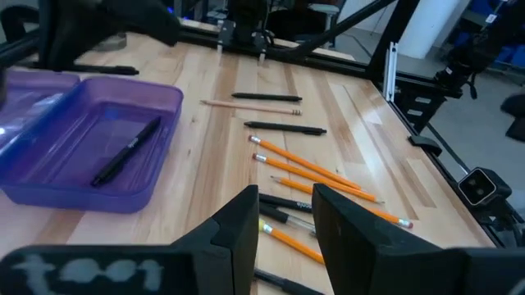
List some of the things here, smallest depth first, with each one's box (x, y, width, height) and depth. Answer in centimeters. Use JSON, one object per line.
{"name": "orange pencil", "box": [259, 219, 66, 46], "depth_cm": 28.1}
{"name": "purple plastic bin", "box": [0, 77, 183, 136], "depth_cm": 28.9}
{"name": "black pen", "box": [91, 116, 70, 71], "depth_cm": 29.6}
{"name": "black pen", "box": [259, 202, 57, 35], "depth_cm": 30.0}
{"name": "black pen", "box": [259, 193, 54, 20], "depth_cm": 31.3}
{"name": "purple plastic bin", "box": [0, 70, 80, 81], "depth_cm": 37.1}
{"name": "orange pencil", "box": [253, 153, 124, 49], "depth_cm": 37.1}
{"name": "black square camera", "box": [459, 167, 53, 40], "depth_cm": 37.7}
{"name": "orange pencil", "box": [249, 135, 112, 54], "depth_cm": 39.7}
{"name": "black pen", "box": [244, 121, 82, 15], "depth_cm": 45.1}

